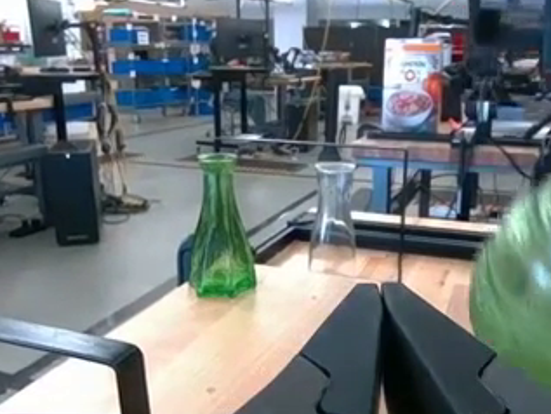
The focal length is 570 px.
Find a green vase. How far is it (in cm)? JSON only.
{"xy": [223, 268], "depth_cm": 52.7}
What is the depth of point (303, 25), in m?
5.116
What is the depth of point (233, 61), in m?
5.118
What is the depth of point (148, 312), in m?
0.490
